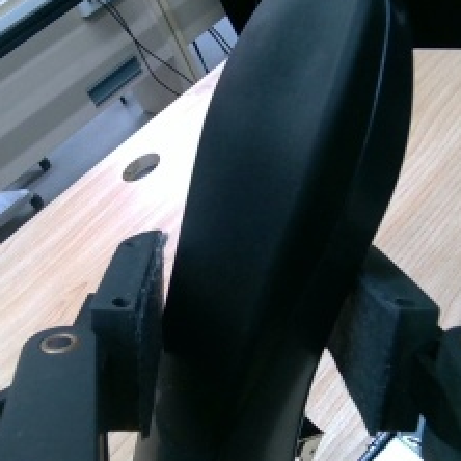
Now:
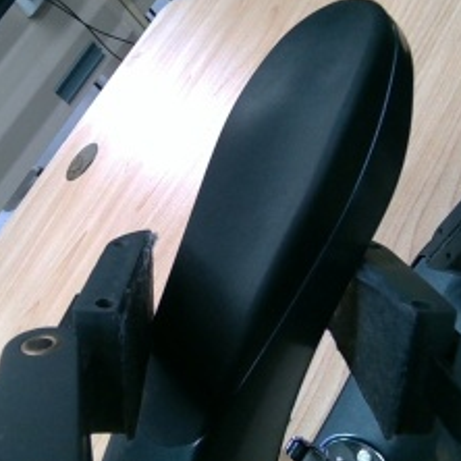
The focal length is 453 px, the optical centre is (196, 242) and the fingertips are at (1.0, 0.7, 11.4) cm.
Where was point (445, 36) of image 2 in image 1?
out of view
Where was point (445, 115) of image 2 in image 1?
out of view
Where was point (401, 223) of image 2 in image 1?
[458, 286]
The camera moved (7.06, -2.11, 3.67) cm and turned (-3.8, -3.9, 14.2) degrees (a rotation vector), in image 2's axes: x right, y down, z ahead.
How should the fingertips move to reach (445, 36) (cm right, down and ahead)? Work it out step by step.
In image 1: out of view, so can't triangulate
Estimated depth ≈ 24.7 cm
Right of the camera ≈ 13.8 cm
Down from the camera ≈ -11.4 cm
Offset = (right, down, depth) - fingertips = (13.8, -11.4, 24.7) - (1.0, 0.7, 11.4) = (12.8, -12.1, 13.3) cm
Would closing now pinch that exact spot? no
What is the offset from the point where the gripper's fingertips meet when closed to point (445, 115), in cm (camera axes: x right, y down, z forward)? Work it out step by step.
In image 1: out of view, so can't triangulate
Estimated depth ≈ 22.2 cm
Right of the camera ≈ 12.4 cm
Down from the camera ≈ -6.3 cm
Offset = (right, down, depth) - fingertips = (12.4, -6.3, 22.2) - (1.0, 0.7, 11.4) = (11.4, -7.0, 10.8) cm
Would closing now pinch that exact spot? no
